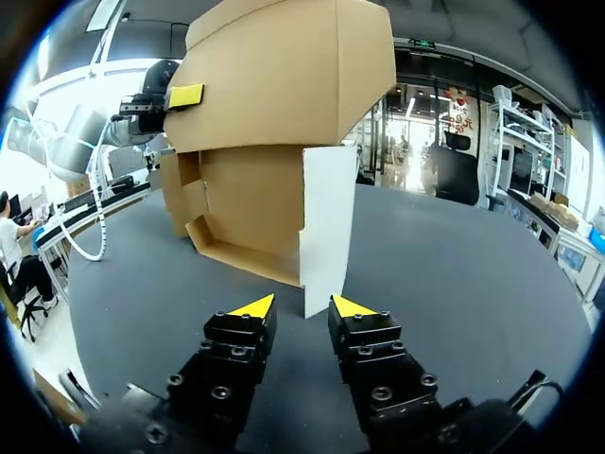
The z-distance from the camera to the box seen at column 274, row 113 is thirteen centimetres.
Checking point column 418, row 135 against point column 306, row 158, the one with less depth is point column 306, row 158.
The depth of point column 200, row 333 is thirteen centimetres.
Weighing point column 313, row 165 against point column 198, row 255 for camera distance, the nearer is point column 313, row 165.
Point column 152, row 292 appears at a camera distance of seventeen centimetres.
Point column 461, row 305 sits fourteen centimetres from the camera.
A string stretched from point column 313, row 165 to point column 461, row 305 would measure twenty centimetres.
